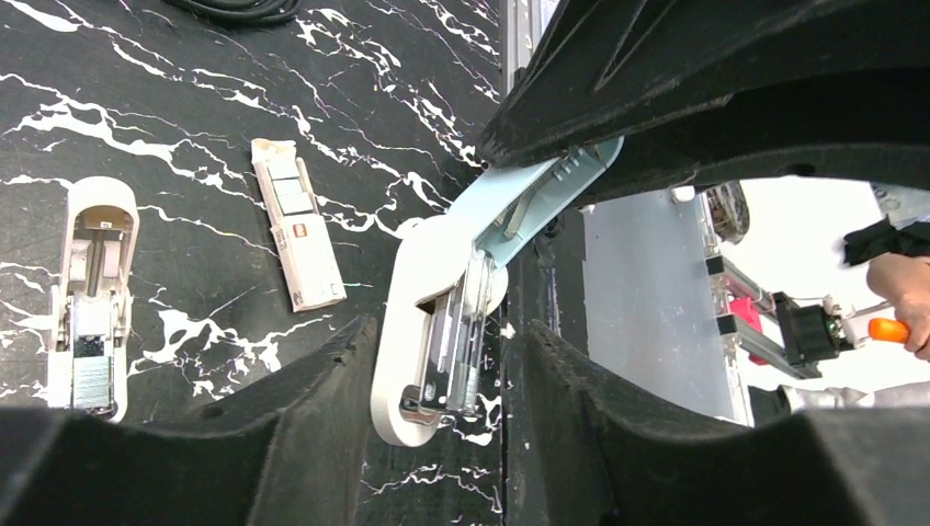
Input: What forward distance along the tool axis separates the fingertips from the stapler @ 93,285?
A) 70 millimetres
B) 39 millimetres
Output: B
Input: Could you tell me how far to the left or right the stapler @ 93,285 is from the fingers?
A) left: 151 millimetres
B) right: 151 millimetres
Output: A
